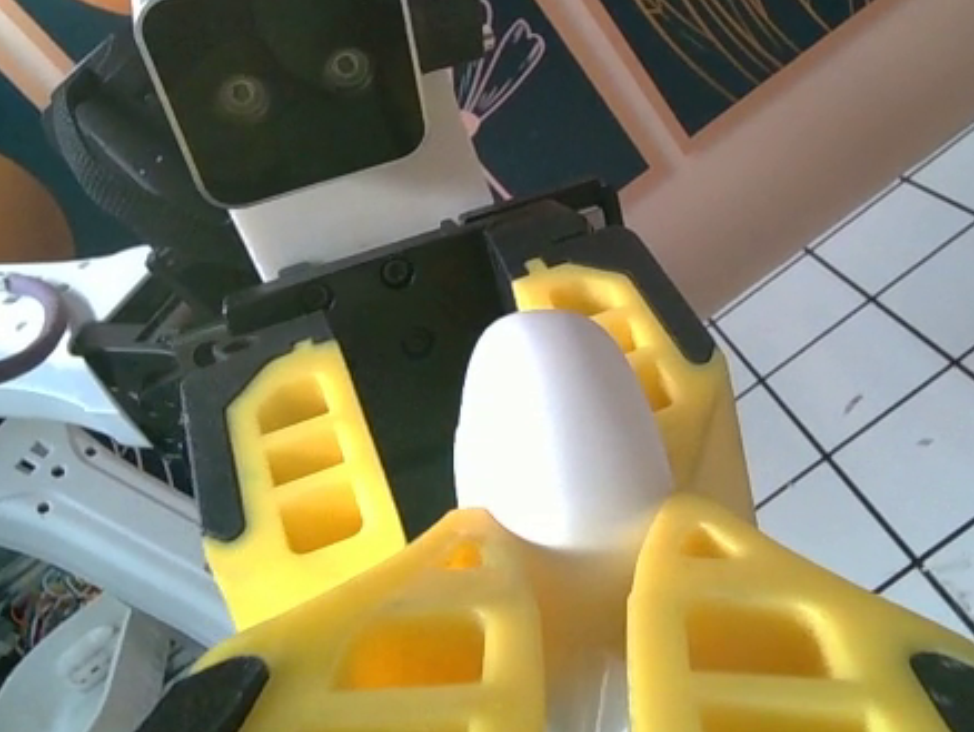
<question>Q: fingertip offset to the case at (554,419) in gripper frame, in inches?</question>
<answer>0.1 to the left, 0.6 up, 0.2 forward</answer>
